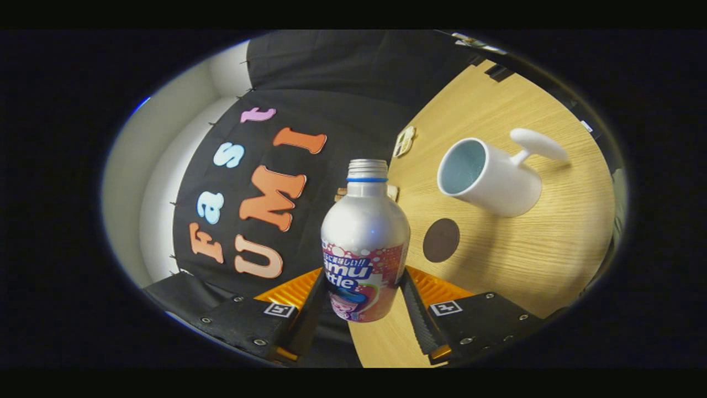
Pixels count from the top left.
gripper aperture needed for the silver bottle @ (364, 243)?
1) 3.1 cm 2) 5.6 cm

2)

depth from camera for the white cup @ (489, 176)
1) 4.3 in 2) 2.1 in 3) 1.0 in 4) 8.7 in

1)

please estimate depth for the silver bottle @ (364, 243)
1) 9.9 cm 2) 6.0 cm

1)

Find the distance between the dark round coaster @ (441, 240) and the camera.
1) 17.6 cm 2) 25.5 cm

2)

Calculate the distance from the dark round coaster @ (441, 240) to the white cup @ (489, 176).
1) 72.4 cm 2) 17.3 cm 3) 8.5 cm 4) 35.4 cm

2)

